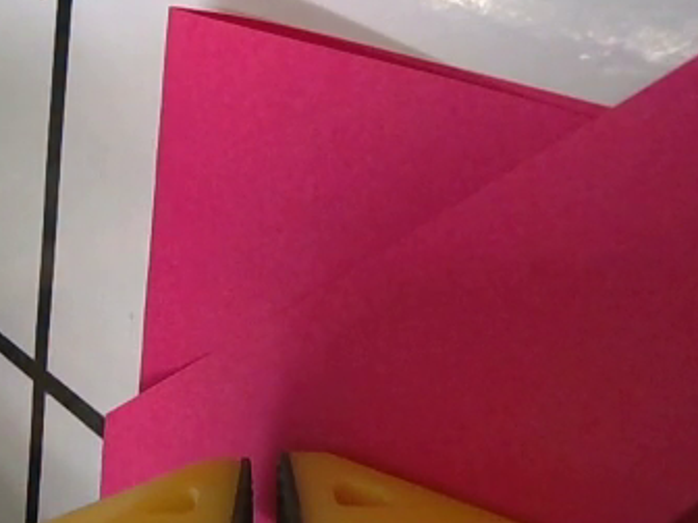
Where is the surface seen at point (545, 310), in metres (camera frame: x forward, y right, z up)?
(0.070, 0.016, -0.004)

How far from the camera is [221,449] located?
0.099m

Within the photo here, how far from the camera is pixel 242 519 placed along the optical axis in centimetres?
7.9

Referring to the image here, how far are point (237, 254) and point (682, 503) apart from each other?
49 millimetres

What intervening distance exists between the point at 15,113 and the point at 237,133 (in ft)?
0.190

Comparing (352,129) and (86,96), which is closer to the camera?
(352,129)

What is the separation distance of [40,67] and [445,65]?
7.2 centimetres

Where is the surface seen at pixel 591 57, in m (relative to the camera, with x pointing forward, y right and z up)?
(0.070, 0.020, 0.017)

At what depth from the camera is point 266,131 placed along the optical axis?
3.41 inches

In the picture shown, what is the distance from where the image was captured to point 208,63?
9.1 cm

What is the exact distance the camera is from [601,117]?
0.064 meters

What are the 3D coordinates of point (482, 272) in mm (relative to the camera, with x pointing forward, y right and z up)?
(72, 11, -1)

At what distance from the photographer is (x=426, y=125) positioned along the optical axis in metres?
0.075

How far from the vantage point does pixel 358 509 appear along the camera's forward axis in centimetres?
7.8

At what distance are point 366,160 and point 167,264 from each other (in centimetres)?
3.4

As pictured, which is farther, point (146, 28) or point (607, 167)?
point (146, 28)

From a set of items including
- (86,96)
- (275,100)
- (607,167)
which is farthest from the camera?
(86,96)

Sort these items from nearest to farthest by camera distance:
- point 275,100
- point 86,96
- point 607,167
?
point 607,167 → point 275,100 → point 86,96

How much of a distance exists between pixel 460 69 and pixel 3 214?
0.301 ft

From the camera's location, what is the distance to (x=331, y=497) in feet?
0.261

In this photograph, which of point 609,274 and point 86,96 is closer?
point 609,274

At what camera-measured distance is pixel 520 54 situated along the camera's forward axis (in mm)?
73
